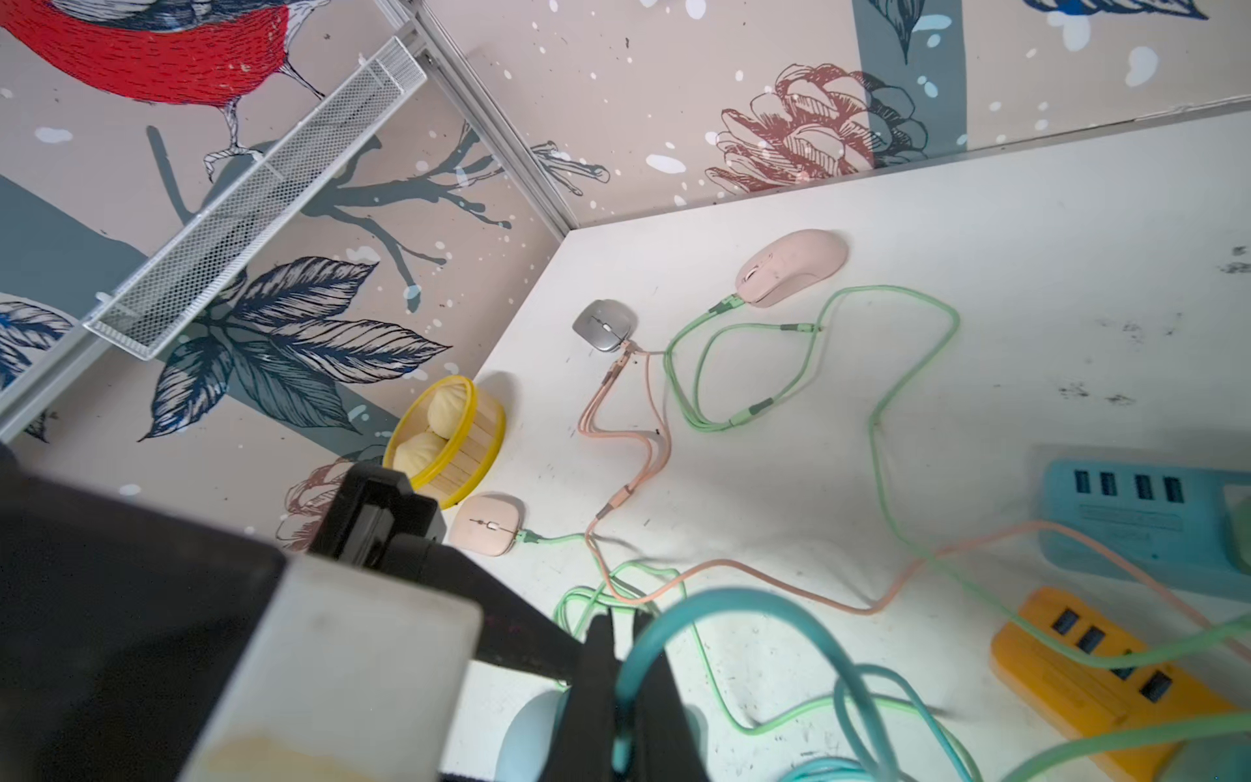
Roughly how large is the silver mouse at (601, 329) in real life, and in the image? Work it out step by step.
Actual size ≈ 7.2 cm
Endpoints: (589, 344), (623, 303)
Apparent size = √((623 − 589)² + (344 − 303)²) = 53 px
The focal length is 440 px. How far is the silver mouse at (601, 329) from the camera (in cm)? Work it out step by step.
Distance = focal length × actual size ÷ apparent size = 440 × 7.2 ÷ 53 = 59.8 cm
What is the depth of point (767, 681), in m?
0.29
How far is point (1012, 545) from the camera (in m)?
0.26
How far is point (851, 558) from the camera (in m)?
0.30
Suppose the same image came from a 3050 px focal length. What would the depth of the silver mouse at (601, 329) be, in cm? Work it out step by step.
Distance = focal length × actual size ÷ apparent size = 3050 × 7.2 ÷ 53 = 414.3 cm
